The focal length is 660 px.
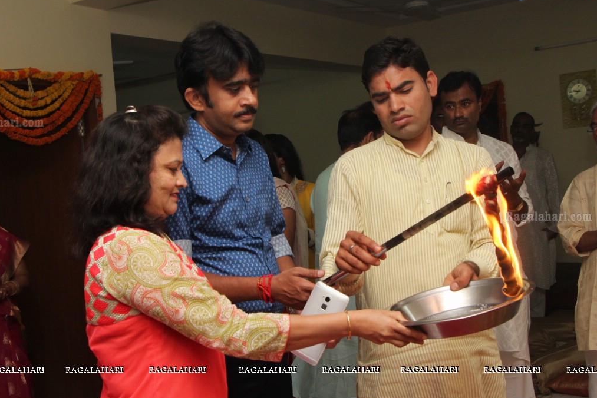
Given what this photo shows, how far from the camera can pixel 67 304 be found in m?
4.82

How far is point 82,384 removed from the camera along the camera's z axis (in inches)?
190

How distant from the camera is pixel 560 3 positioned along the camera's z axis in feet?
21.9

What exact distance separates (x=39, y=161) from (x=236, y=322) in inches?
155

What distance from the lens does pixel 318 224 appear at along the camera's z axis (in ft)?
10.9

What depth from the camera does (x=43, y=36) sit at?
173 inches

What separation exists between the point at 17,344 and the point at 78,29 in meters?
2.14

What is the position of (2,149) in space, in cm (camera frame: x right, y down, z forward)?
(-223, -37, 502)

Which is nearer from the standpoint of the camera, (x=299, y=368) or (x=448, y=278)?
(x=448, y=278)

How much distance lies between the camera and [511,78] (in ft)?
23.0

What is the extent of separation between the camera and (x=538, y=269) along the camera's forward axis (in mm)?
6114

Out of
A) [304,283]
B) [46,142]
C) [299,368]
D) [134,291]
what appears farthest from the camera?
[46,142]

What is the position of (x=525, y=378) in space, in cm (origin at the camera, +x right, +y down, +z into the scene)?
(104, 82, 304)

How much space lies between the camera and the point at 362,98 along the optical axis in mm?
8134

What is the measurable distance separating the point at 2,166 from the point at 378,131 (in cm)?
320

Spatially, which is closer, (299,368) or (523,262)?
(299,368)

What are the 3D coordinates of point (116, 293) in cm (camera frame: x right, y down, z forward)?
(-36, 19, 132)

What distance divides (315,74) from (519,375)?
6.06m

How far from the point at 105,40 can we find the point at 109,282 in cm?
382

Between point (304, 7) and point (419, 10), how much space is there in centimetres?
153

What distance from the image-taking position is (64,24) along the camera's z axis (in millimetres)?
4517

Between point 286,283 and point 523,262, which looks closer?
point 286,283

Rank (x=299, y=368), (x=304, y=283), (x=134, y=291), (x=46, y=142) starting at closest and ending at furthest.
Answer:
(x=134, y=291), (x=304, y=283), (x=299, y=368), (x=46, y=142)
